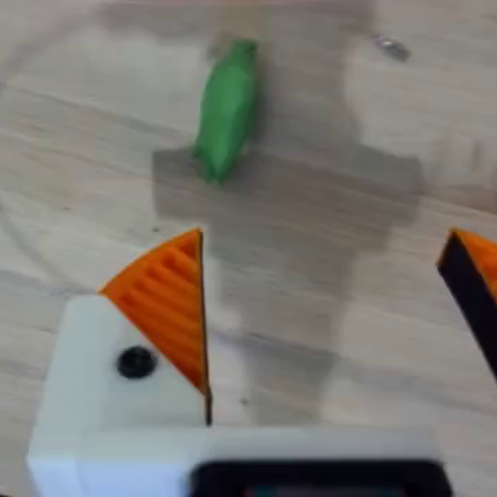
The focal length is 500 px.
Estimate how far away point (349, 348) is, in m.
0.386
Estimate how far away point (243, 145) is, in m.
0.358
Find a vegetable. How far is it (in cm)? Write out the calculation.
Pixel: (227, 102)
Endpoints: (217, 182), (240, 39)
Apparent size = sqrt((240 - 217)^2 + (182 - 39)^2) = 145 px
Physical size ≈ 9.7 cm
Distance from the camera = focal length * physical size / apparent size = 500 * 9.7 / 145 = 33.4 cm
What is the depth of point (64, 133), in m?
0.362
